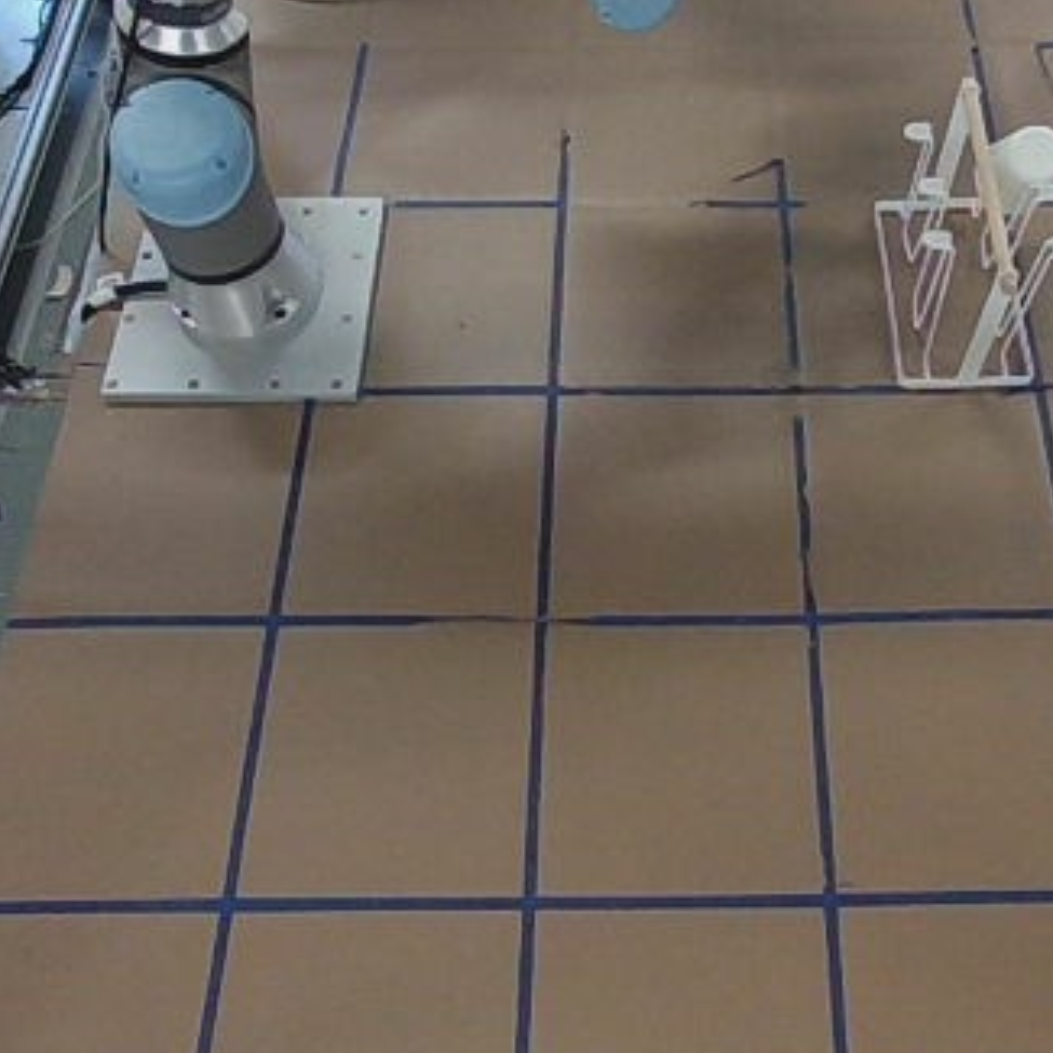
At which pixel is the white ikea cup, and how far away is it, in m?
(1028, 163), 1.126 m
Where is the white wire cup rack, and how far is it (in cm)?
(950, 328), 119.7 cm
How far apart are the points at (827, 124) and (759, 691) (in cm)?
66.8
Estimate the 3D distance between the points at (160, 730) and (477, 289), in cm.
51.9
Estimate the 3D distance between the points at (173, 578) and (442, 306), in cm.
37.2
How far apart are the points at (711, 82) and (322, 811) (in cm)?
89.6
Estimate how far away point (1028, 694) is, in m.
1.025
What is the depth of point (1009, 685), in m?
1.030
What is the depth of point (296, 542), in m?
1.100
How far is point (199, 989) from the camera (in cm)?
91.5
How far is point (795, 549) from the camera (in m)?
1.093
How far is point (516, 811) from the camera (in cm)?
97.9
